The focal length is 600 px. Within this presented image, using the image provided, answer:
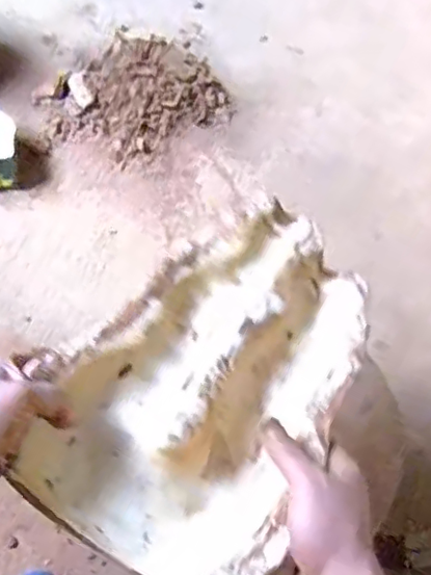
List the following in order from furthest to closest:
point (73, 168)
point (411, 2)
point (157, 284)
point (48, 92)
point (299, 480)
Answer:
point (411, 2), point (48, 92), point (73, 168), point (157, 284), point (299, 480)

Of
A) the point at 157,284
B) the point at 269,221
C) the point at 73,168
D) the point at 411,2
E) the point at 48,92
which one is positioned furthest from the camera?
the point at 411,2

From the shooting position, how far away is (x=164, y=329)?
0.524 meters

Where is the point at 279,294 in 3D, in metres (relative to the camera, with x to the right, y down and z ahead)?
(0.056, 0.010, 0.537)

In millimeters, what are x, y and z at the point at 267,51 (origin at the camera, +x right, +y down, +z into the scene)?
(128, -579, 1674)

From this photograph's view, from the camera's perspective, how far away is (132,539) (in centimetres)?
42.2

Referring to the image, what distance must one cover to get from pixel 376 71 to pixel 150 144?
2.084ft

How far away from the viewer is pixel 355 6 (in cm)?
189.8

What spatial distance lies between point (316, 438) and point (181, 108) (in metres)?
1.103

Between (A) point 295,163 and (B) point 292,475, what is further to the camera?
(A) point 295,163

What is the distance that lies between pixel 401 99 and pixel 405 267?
521mm

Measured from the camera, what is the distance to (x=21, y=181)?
1298 mm

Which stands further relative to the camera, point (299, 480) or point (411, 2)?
point (411, 2)

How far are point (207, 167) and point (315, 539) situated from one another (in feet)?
3.530

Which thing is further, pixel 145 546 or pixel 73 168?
pixel 73 168

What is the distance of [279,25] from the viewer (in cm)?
179.3

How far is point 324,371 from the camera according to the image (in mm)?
507

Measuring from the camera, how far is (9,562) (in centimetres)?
80.7

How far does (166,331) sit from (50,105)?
1.067 m

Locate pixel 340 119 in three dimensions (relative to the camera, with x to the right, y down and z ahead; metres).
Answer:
(0.295, -0.384, 1.543)

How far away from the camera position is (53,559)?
810 mm

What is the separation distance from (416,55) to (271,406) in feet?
4.718

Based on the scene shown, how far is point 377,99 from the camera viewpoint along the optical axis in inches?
62.12
